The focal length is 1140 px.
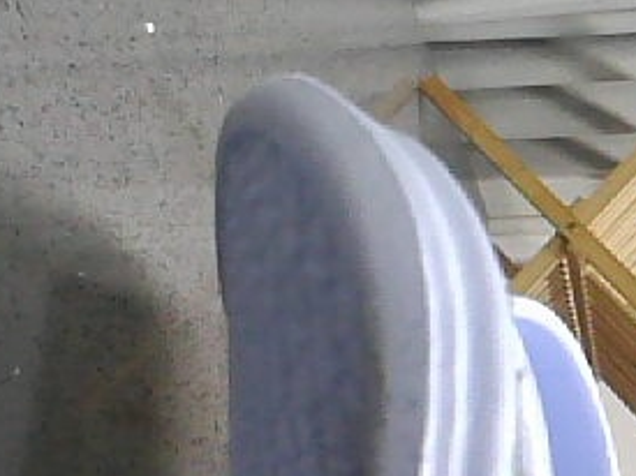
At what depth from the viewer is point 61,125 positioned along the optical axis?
1.223ft

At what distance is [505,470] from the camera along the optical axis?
9.6cm

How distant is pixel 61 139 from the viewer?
1.222ft

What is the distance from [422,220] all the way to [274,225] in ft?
0.121

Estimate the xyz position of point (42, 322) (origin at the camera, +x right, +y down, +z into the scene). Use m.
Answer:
(-0.084, 0.026, 0.359)

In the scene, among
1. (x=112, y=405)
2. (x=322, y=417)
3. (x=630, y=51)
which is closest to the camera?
(x=322, y=417)

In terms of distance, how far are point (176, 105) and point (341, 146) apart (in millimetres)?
348

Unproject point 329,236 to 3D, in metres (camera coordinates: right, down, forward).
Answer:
(0.001, 0.000, 0.123)

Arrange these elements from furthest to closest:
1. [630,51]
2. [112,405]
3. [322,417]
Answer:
[630,51]
[112,405]
[322,417]

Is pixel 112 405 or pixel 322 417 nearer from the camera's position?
pixel 322 417

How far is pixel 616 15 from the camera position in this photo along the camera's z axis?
1036mm

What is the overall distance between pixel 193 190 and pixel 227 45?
0.273ft

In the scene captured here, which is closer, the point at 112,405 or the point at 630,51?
the point at 112,405

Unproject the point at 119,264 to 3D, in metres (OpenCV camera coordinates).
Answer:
(-0.070, 0.010, 0.411)

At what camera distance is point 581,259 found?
939 mm

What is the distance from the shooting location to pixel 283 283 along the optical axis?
0.462ft

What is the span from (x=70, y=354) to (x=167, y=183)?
0.335 ft

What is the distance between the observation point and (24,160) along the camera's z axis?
0.350 meters

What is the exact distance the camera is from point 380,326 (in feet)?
0.339

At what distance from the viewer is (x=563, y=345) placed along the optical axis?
0.266 metres

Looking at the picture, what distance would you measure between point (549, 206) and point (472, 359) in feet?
2.872

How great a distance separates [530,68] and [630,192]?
0.215 m
